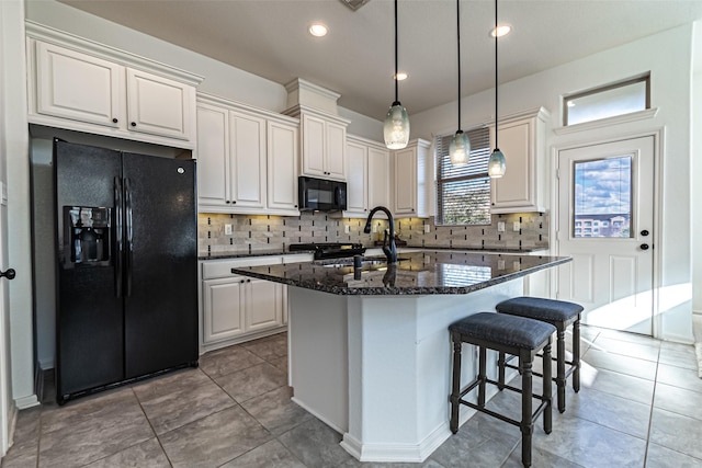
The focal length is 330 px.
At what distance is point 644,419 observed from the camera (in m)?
1.82

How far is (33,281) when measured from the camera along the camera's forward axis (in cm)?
209

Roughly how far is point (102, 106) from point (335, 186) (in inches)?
94.2

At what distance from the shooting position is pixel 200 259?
283cm

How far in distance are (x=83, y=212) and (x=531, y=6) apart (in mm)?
3646

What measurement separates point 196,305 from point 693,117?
5.62m

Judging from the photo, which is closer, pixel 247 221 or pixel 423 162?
pixel 247 221

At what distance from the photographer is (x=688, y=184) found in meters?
2.97

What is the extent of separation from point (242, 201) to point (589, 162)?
12.2 feet

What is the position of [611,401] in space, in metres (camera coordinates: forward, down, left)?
(2.01, 1.03, -1.60)

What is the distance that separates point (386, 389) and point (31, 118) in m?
2.72

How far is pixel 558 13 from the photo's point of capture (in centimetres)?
275

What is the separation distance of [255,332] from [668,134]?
14.3 feet

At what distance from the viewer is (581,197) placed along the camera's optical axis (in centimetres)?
356

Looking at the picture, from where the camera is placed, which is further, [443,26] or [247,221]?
[247,221]

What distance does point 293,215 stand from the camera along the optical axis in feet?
12.5

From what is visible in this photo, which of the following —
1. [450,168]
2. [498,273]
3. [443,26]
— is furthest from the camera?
[450,168]

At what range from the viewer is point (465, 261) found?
2.24 m

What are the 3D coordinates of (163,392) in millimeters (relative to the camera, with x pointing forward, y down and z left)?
(2176, 1059, 1245)

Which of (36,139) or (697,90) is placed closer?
(36,139)

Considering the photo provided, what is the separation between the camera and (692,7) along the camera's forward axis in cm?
271

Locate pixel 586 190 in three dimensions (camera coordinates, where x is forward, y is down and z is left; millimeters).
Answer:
(3535, -474, -2544)

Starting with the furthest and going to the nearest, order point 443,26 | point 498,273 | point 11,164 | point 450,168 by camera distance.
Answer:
1. point 450,168
2. point 443,26
3. point 11,164
4. point 498,273
